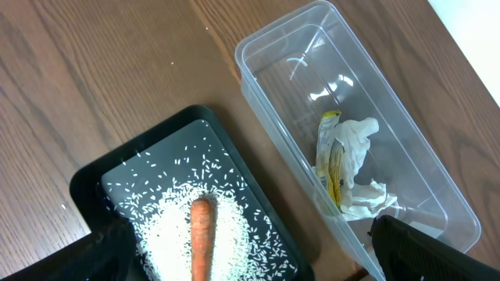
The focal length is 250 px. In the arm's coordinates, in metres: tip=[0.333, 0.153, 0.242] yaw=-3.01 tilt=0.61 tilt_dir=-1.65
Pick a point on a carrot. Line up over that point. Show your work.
Carrot: at (201, 211)
Where the gripper would land: (223, 191)
Error right in the image ≈ -0.026 m
Error up in the image ≈ -0.023 m
Image right, in the arm's axes = (cos(yaw), sin(yaw)) = (cos(-3.01), sin(-3.01)) = (-0.991, -0.131)
Image up, in the arm's axes = (-sin(yaw), cos(yaw)) = (0.131, -0.991)
Move = error right × image right + error up × image up = -0.026 × (-0.991, -0.131) + (-0.023) × (0.131, -0.991) = (0.023, 0.026) m
Target = tip + move = (0.333, 0.153) + (0.023, 0.026) = (0.356, 0.179) m
Length of the move = √(0.023² + 0.026²) = 0.035 m
Lined up to begin with (within 0.02 m)? 0.035 ≥ 0.02, so no
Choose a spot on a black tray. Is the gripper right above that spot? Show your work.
Black tray: at (91, 194)
Where the gripper would land: (223, 191)
Error right in the image ≈ -0.166 m
Error up in the image ≈ -0.004 m
Image right, in the arm's axes = (cos(yaw), sin(yaw)) = (cos(-3.01), sin(-3.01)) = (-0.991, -0.131)
Image up, in the arm's axes = (-sin(yaw), cos(yaw)) = (0.131, -0.991)
Move = error right × image right + error up × image up = -0.166 × (-0.991, -0.131) + (-0.004) × (0.131, -0.991) = (0.164, 0.026) m
Target = tip + move = (0.333, 0.153) + (0.164, 0.026) = (0.497, 0.179) m
Length of the move = √(0.164² + 0.026²) = 0.166 m
Lined up (within 0.02 m)? 0.166 ≥ 0.02, so no
